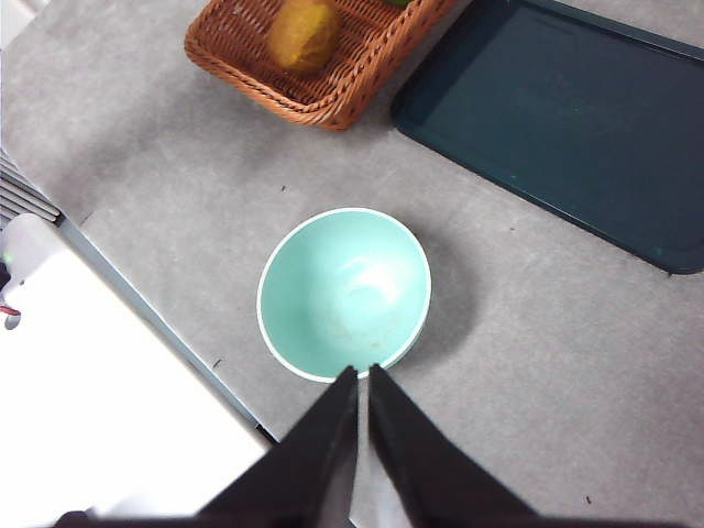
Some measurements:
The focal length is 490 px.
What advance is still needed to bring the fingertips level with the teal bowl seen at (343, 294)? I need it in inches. 9.6 inches
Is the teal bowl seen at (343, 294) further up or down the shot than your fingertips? Up
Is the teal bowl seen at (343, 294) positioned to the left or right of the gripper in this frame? Left
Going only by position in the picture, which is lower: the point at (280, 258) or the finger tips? The finger tips
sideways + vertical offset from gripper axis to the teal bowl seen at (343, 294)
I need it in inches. Left by 0.5 inches, then down by 3.5 inches
